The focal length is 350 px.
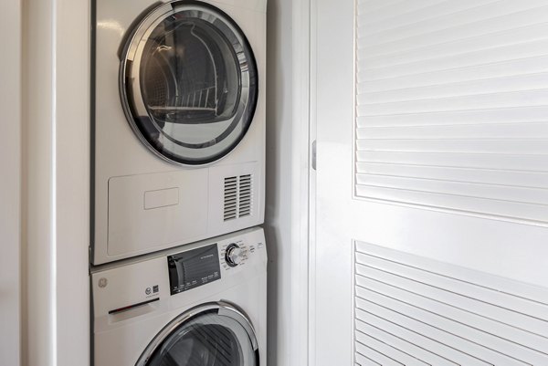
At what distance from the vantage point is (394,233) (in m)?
1.10

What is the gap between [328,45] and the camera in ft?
4.19

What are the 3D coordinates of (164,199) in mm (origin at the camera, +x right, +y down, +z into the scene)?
(-363, 55, 1169)

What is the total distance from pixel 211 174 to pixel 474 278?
89 centimetres

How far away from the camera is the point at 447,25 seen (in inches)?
37.3

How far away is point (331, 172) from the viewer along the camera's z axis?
1290 mm

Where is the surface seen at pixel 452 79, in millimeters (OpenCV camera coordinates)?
(480, -277, 944)

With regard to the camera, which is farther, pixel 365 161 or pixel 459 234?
pixel 365 161

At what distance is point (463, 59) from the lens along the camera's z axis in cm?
92

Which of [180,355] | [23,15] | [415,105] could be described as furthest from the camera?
[180,355]

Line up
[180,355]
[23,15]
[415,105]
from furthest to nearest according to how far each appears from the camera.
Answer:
[180,355] → [415,105] → [23,15]

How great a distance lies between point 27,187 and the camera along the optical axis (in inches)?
34.3

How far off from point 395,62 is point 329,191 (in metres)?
0.49

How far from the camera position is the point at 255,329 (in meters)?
1.44

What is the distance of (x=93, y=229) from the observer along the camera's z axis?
103 centimetres

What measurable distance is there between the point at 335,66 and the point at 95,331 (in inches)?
45.3

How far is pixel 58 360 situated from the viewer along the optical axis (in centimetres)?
91

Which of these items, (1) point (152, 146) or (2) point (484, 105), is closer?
(2) point (484, 105)

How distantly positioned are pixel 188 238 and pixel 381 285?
677mm

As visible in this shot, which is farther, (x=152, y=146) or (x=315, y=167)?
(x=315, y=167)

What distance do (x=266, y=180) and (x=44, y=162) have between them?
3.03ft

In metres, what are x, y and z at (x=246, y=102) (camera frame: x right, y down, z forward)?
(-0.11, -0.31, 1.37)

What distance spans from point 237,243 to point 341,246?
40cm
